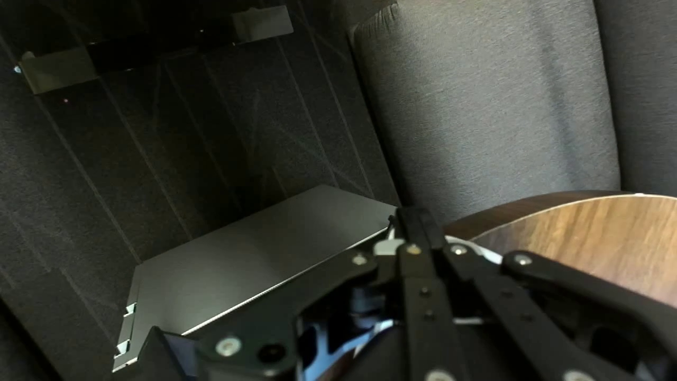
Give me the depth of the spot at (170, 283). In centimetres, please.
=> 79.8 cm.
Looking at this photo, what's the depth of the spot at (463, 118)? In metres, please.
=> 0.949 m.
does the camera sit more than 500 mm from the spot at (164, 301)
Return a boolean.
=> True
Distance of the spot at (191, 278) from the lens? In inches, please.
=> 31.2 in.
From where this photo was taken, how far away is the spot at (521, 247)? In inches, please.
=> 7.7 in.
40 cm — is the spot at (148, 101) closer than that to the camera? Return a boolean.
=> False
